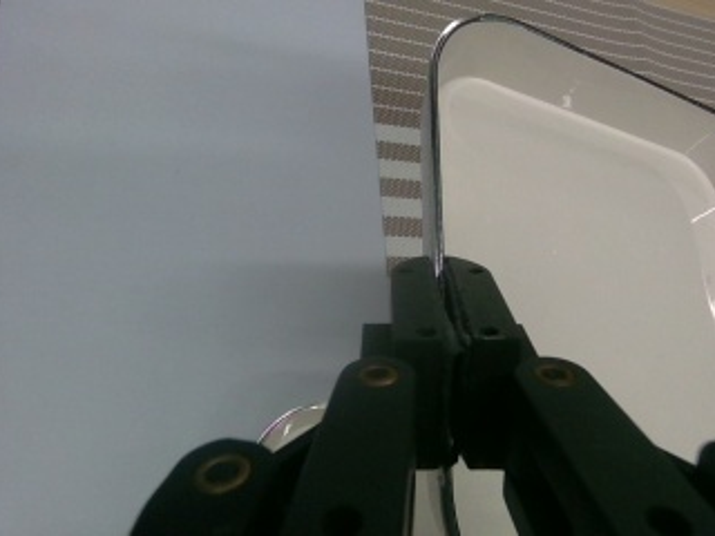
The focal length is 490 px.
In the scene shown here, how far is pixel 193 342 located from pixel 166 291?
0.026m

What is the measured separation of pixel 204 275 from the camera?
0.736ft

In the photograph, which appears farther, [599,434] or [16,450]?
[16,450]

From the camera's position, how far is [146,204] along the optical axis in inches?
8.93

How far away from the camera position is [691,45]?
388 millimetres

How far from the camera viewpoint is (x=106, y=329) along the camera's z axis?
207mm

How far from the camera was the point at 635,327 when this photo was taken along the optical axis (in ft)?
0.700

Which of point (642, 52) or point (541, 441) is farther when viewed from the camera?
point (642, 52)

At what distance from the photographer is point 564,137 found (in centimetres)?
22.9

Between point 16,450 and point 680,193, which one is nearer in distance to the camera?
point 16,450

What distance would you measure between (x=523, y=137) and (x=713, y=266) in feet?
0.408

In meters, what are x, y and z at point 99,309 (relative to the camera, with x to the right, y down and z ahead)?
(-0.107, 0.017, 0.209)

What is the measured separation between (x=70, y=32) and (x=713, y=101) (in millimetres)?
449

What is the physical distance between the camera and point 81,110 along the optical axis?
23.1 cm

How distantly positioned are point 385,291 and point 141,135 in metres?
0.138

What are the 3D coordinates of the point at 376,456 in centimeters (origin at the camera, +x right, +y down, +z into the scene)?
(0.2, 2.3, 5.8)

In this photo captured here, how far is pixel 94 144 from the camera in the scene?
0.750ft
